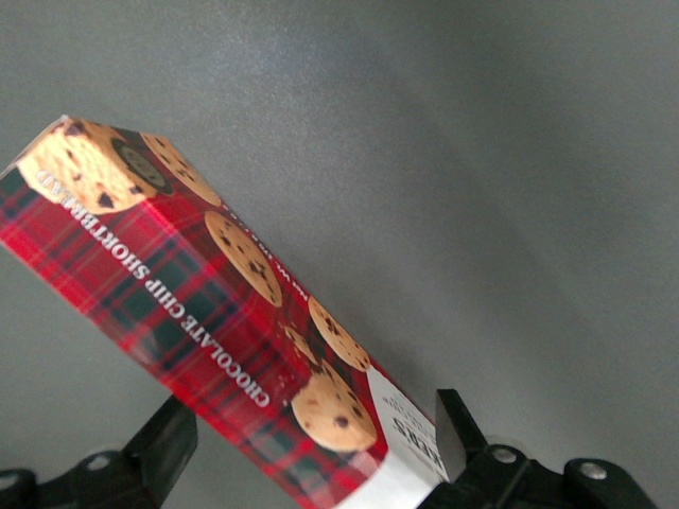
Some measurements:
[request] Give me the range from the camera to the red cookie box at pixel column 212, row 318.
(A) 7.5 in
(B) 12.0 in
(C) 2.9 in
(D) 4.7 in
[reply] D
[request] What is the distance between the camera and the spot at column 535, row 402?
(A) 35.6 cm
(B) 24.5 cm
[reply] B
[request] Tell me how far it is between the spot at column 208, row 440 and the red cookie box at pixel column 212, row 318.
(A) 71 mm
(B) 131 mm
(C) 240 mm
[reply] B
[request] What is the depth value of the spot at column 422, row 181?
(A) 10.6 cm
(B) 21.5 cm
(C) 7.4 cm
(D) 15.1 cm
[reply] B
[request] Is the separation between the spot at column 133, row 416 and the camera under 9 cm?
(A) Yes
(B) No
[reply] B
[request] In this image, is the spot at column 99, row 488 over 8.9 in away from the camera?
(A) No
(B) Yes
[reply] A
